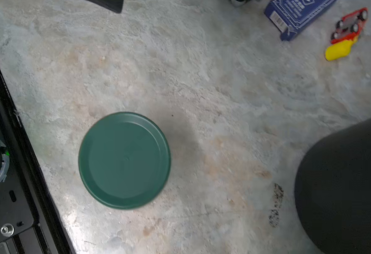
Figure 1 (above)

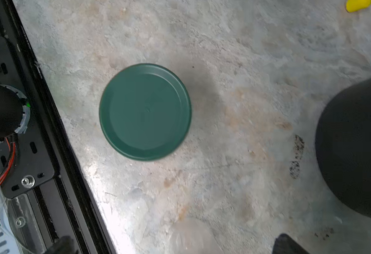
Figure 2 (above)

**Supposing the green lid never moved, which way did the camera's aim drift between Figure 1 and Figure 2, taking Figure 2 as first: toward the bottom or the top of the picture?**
The top

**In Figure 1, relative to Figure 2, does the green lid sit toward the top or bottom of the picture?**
Bottom

